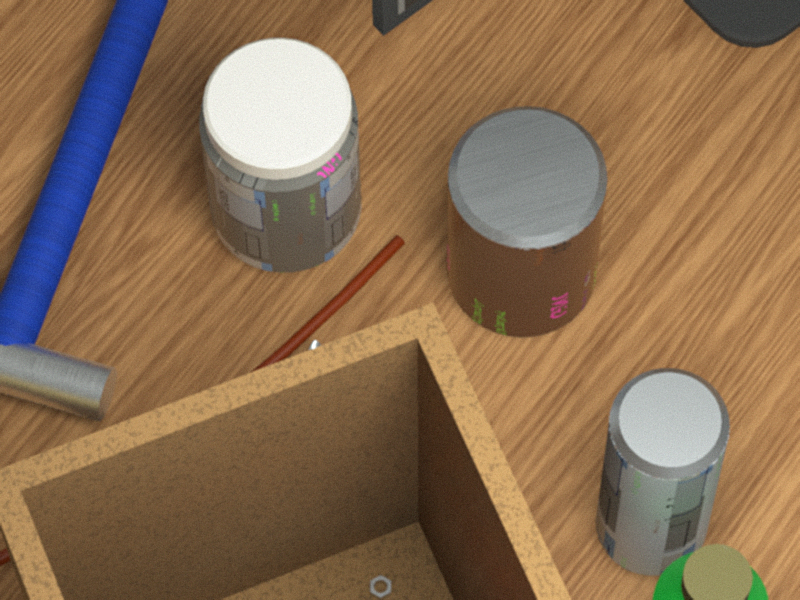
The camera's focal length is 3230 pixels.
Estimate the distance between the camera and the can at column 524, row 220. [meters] 1.49 metres.
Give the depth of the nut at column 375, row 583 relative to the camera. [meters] Estimated at 1.52 metres.
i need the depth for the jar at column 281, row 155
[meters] Estimated at 1.50 metres.
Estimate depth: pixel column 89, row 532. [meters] Roughly 1.38 metres from the viewpoint.
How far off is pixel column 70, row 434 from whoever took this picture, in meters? Somewhere near 1.56 metres.
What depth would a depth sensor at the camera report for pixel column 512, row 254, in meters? I'd say 1.49 metres.
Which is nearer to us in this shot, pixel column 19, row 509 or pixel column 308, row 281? Looks like pixel column 19, row 509.
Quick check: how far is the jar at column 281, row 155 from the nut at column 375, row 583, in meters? approx 0.21 metres
